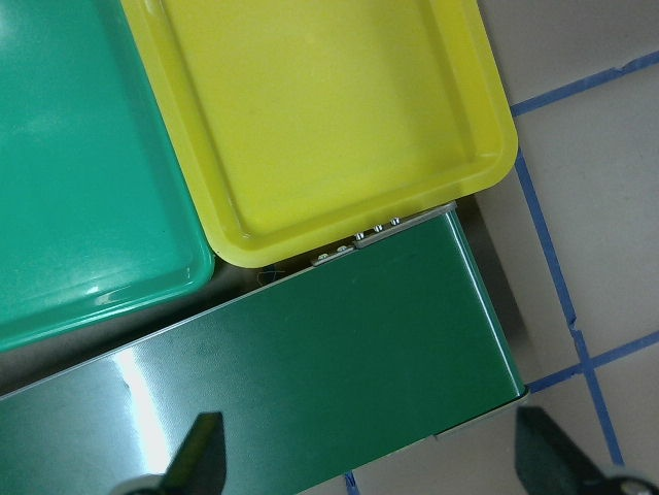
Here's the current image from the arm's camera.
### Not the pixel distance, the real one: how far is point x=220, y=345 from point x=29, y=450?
15.5 centimeters

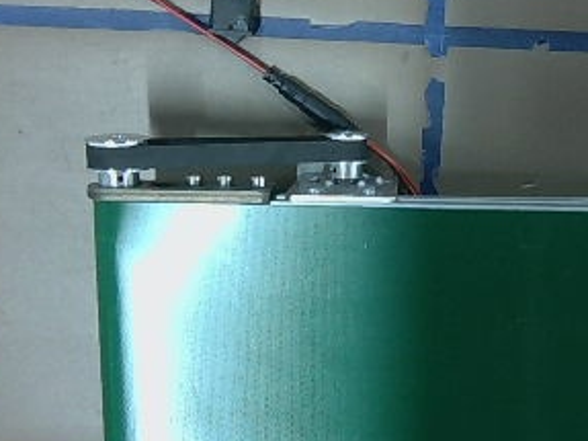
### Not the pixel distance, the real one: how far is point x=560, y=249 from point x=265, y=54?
17.6 centimeters

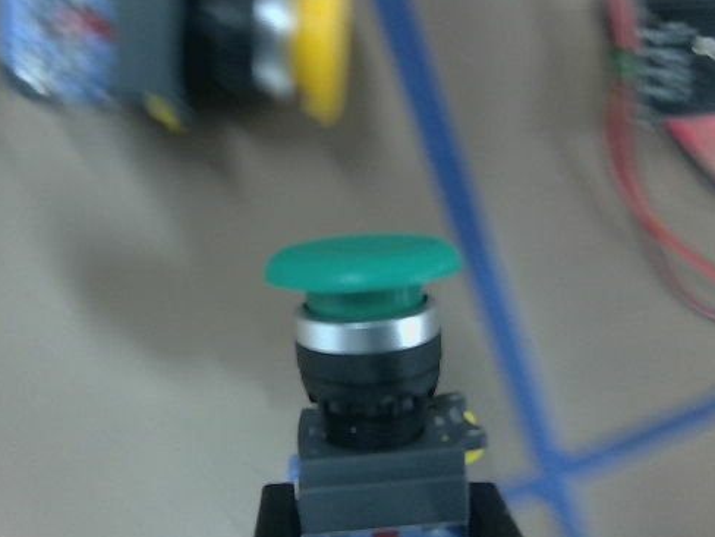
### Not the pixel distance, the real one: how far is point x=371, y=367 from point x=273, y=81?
10.9 centimeters

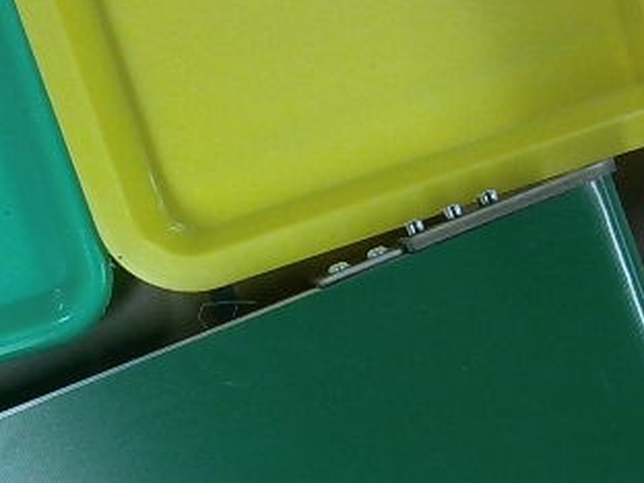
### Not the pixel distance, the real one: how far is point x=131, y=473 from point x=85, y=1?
18.5 centimeters

